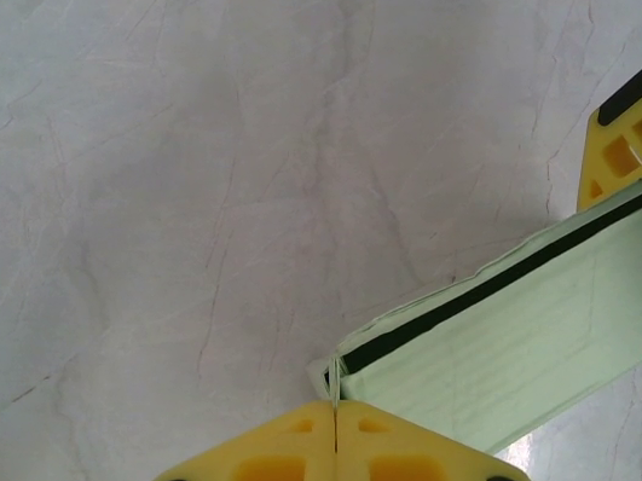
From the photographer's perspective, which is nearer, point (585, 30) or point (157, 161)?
point (157, 161)

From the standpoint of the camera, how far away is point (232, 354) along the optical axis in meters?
0.217

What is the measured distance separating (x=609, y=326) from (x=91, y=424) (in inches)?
8.01

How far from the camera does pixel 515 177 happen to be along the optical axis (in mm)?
245

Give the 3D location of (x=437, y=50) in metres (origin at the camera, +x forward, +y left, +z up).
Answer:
(0.252, -0.062, 0.101)

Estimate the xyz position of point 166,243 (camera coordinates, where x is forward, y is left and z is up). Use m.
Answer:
(0.222, 0.072, -0.001)

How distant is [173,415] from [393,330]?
0.136 meters

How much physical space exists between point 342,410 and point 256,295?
0.466ft

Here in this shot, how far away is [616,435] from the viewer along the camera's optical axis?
22.8cm

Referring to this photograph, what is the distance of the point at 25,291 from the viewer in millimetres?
212

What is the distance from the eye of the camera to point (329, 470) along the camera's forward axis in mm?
65

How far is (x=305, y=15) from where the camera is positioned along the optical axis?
24.7 centimetres

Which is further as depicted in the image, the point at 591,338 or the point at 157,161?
the point at 157,161

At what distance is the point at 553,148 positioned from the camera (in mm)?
250

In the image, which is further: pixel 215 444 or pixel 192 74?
pixel 192 74

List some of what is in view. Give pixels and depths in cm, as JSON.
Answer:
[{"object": "green wall", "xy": [533, 345], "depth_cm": 12.2}]

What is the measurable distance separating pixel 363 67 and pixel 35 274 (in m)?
0.186

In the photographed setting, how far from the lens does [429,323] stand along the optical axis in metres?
0.118
